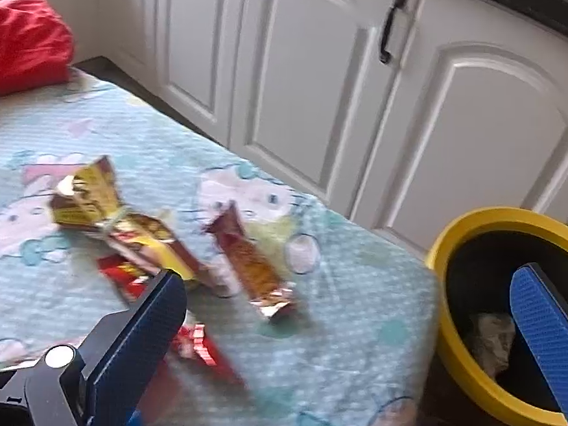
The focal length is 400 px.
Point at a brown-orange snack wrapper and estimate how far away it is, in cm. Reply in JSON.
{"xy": [270, 292], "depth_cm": 23.6}
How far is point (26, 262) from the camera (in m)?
0.197
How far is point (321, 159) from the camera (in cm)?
88.0
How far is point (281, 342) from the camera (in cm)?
21.5
